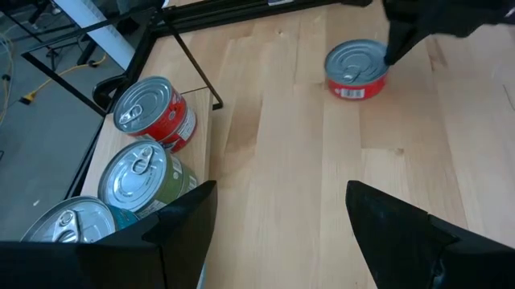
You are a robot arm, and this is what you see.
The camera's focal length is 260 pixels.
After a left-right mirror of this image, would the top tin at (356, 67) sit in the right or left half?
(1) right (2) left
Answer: 2
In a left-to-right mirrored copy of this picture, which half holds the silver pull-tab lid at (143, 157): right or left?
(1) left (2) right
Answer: 2
